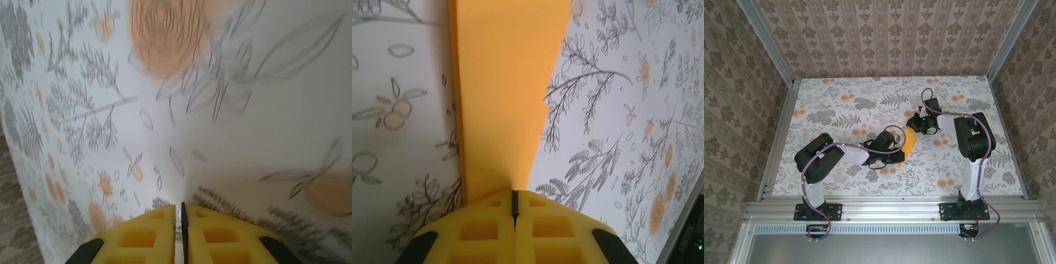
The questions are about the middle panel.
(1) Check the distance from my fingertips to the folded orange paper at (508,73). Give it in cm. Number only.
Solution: 5
